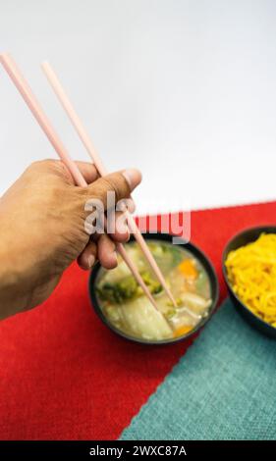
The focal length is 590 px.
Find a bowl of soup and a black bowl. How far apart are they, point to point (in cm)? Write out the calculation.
Bowl of soup: pixel (138, 307), depth ~ 53.1 cm
Black bowl: pixel (196, 256), depth ~ 57.0 cm
Gap in the image plane ~ 7.2 cm
Depth gap = 57.0 - 53.1 = 3.9 cm
Distance = sqrt(gap in the image plane**2 + depth gap**2) = sqrt(7.2**2 + 3.9**2) = 8.2 cm
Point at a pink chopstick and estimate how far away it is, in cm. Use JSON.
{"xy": [101, 168], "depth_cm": 48.2}
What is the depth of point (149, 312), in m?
0.526
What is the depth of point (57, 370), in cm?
51.4
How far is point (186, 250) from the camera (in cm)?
57.4
